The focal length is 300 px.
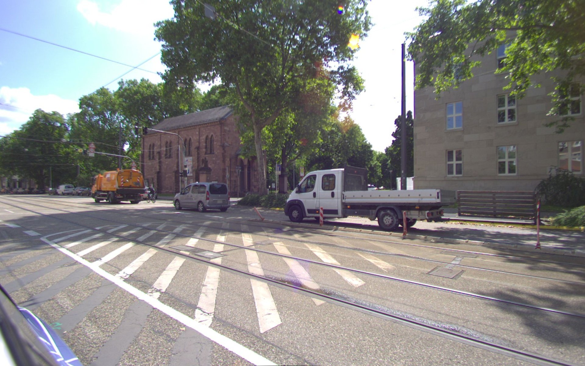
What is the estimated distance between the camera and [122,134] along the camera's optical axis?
64468 mm

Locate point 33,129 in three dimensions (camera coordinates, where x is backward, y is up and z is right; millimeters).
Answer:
(-70932, 11977, -59341)

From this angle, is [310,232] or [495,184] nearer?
[310,232]

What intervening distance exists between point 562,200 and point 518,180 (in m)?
3.97

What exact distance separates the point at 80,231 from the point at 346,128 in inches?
1901

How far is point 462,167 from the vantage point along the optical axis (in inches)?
889

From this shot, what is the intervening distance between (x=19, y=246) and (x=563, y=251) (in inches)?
550

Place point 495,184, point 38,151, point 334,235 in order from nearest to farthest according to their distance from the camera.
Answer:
point 334,235 → point 495,184 → point 38,151

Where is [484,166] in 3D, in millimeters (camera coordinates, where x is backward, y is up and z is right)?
(-21607, 1086, 13987)

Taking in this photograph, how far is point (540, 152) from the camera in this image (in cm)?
1958

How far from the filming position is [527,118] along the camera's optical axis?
20029mm

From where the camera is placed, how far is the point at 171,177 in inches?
1775

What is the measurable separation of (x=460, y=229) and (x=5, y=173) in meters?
106

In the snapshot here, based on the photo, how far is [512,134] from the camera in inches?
809

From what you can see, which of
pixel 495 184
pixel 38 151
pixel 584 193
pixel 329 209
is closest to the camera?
pixel 329 209

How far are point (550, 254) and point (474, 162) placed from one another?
17.5 m

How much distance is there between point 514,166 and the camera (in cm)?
2518

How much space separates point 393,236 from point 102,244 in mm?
8394

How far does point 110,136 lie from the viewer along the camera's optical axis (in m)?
58.3

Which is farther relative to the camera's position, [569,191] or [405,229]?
[569,191]

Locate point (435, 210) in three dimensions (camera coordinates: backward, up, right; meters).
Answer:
(-9.62, -0.87, 4.67)

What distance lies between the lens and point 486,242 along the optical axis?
8.48 m

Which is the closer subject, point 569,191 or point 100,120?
point 569,191
